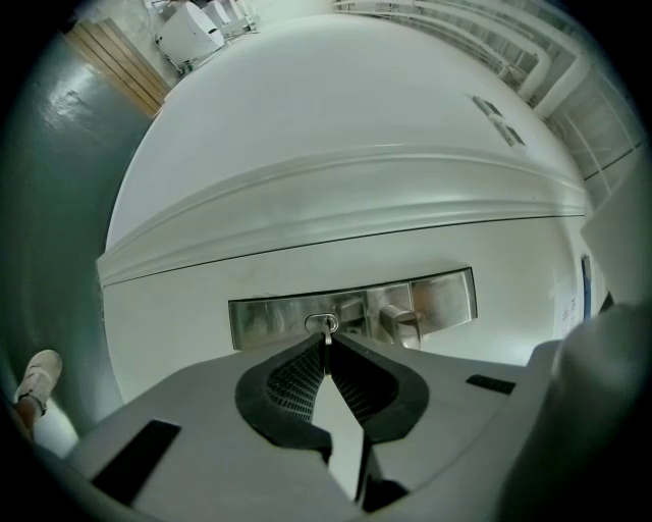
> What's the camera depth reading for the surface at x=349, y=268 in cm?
About 17.1 centimeters
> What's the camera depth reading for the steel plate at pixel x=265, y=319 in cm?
About 17.0 centimeters
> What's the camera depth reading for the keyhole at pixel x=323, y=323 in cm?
About 15.5 centimeters
